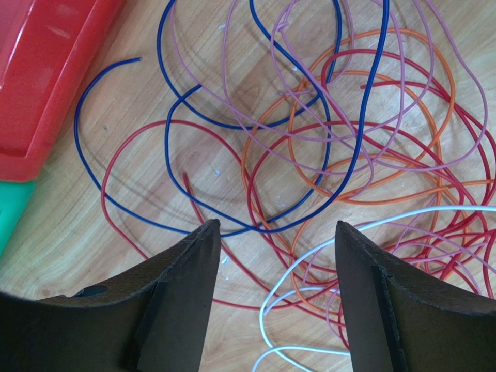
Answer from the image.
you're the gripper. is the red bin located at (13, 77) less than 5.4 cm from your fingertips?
Nope

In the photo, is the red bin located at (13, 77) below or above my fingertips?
Above

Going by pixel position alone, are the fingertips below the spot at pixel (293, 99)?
Yep

